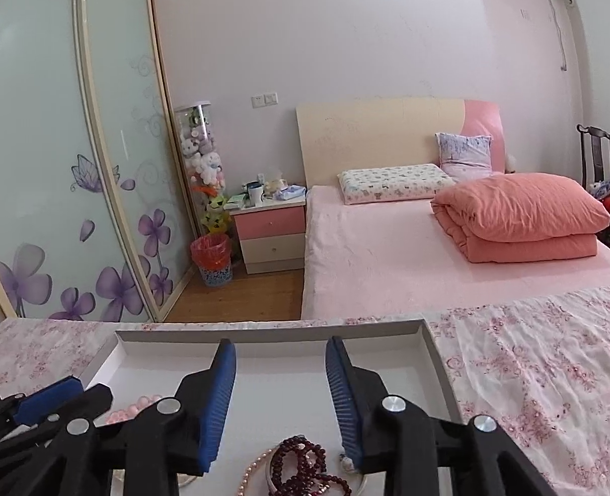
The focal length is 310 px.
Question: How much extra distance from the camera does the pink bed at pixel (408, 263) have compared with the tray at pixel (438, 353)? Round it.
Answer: Approximately 0.82m.

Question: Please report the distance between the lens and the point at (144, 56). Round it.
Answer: Roughly 1.57m.

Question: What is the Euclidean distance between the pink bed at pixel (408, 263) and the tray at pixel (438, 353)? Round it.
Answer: roughly 0.86m

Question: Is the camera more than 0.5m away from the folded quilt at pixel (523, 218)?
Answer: yes

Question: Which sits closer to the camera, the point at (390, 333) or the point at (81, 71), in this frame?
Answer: I'd say the point at (390, 333).

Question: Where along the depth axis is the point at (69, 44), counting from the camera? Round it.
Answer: About 0.90m.

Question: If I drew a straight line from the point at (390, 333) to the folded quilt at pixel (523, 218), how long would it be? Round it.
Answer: 0.91m or so.

